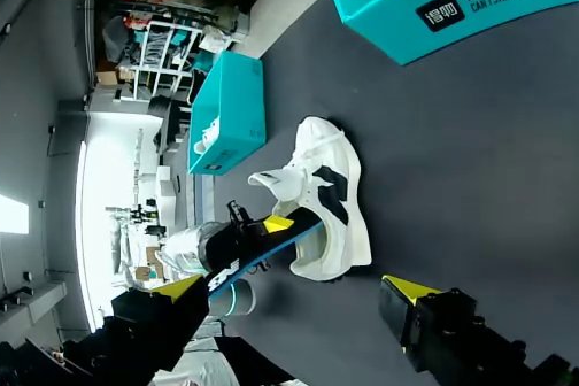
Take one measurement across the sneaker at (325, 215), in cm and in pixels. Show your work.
Actual span ≈ 20.4 cm
Endpoints: (294, 152), (350, 267)
Apparent span = √((350 - 294)² + (267 - 152)²) = 128 px
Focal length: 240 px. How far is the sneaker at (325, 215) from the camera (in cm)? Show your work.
Depth = focal length × actual span / apparent span = 240 × 20.4 / 128 = 38.2 cm
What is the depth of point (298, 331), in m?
0.518
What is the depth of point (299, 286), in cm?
51.9
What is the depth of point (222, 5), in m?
2.680
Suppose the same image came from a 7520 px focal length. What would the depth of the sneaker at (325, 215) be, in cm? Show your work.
Depth = focal length × actual span / apparent span = 7520 × 20.4 / 128 = 1198.5 cm
